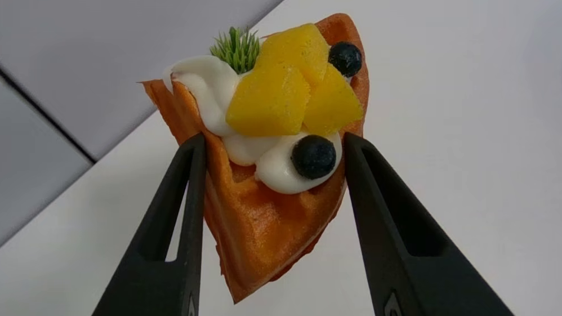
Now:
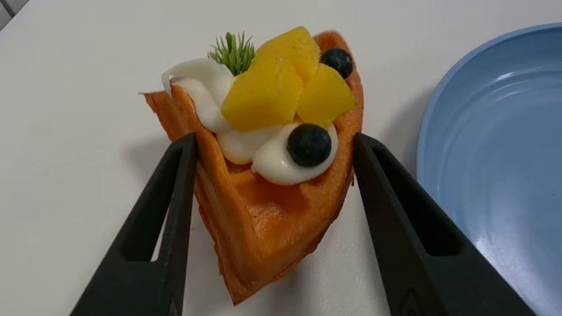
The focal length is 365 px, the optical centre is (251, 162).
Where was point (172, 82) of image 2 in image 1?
moved
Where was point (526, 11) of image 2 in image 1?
out of view
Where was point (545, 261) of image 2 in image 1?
out of view
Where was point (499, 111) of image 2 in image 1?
out of view
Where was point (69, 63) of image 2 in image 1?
out of view
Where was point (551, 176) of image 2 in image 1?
out of view
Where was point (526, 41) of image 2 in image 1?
out of view
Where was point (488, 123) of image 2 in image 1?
out of view
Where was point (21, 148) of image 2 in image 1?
out of view
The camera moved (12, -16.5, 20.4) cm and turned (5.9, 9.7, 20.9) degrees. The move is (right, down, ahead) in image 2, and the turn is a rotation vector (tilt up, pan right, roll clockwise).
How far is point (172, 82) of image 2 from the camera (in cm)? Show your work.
Match in image 1: it moved, so can't triangulate
Estimated depth ≈ 13.4 cm
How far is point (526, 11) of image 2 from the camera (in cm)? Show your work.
Match in image 1: out of view, so can't triangulate
Estimated depth ≈ 21.8 cm
